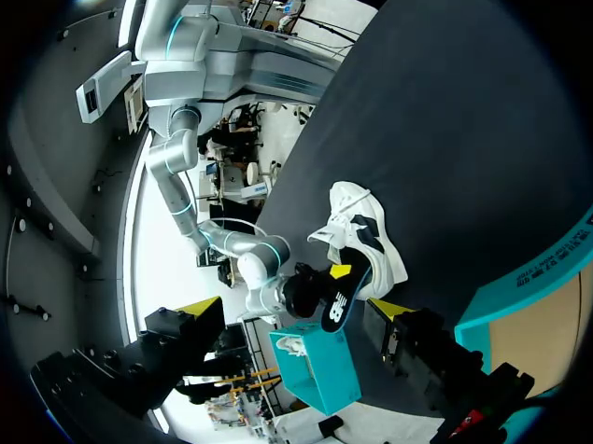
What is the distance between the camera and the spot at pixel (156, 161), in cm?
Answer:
It's roughly 49.0 cm from the lens.
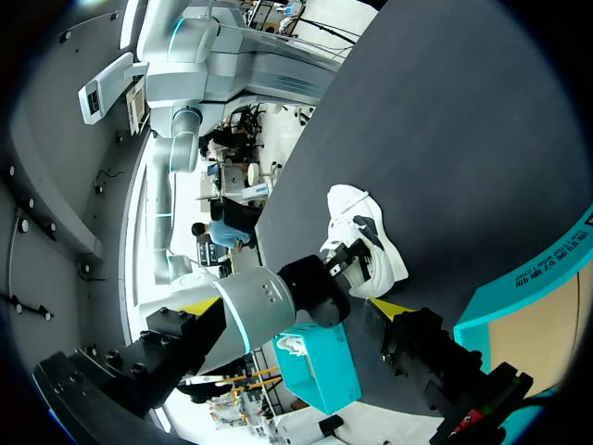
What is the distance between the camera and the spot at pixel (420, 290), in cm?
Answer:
It's roughly 31.8 cm from the lens.
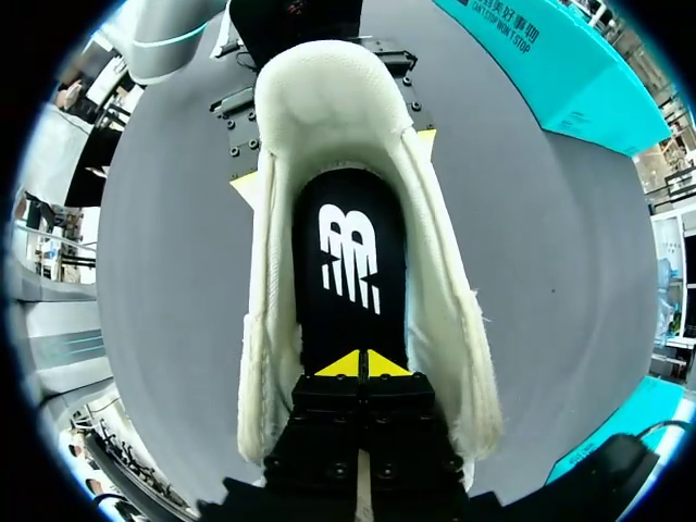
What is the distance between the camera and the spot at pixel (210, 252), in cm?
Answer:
It's roughly 15.9 cm from the lens.
